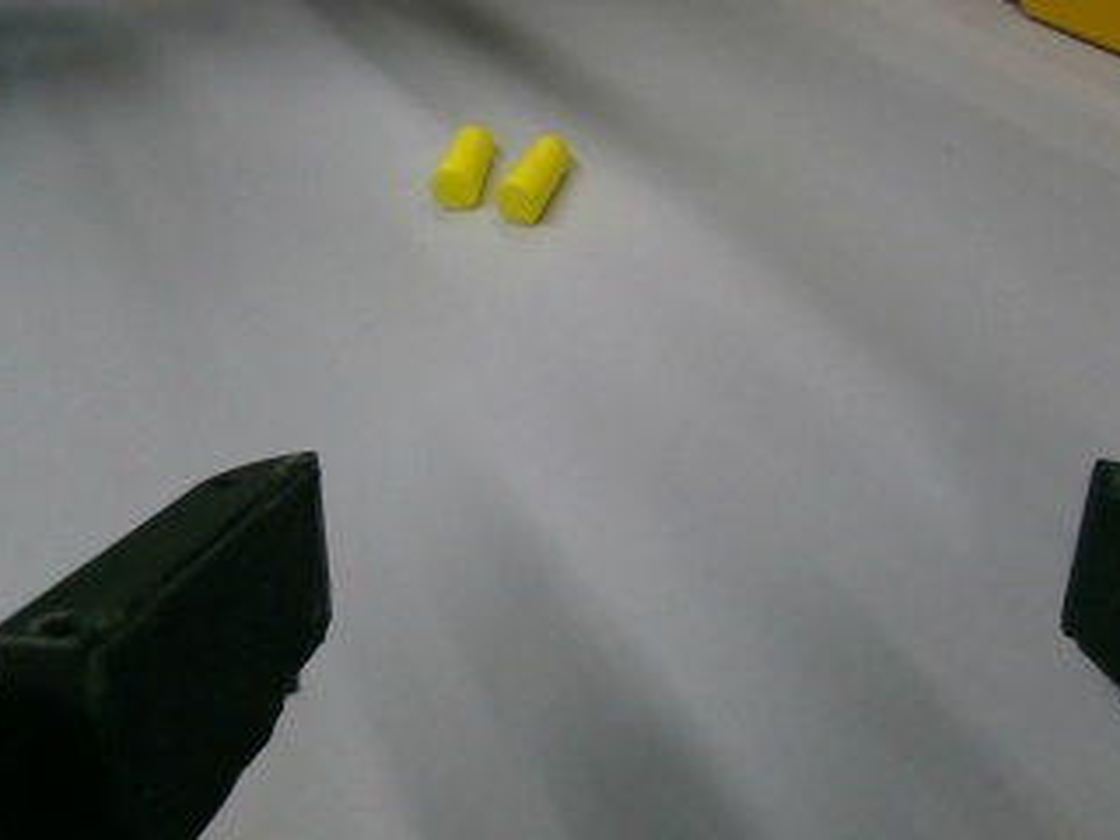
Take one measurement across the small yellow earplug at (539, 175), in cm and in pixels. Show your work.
Actual size ≈ 2.5 cm
Endpoints: (504, 217), (565, 145)
Apparent size = sqrt((565 - 504)^2 + (217 - 145)^2) = 94 px
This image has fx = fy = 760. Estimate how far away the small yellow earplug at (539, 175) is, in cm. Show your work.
Distance = focal length * actual size / apparent size = 760 * 2.5 / 94 = 20.2 cm
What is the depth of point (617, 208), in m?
0.19
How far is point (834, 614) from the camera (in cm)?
12.7
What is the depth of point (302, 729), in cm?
12.9
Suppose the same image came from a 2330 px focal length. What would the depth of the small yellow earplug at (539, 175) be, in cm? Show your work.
Distance = focal length * actual size / apparent size = 2330 * 2.5 / 94 = 62.0 cm
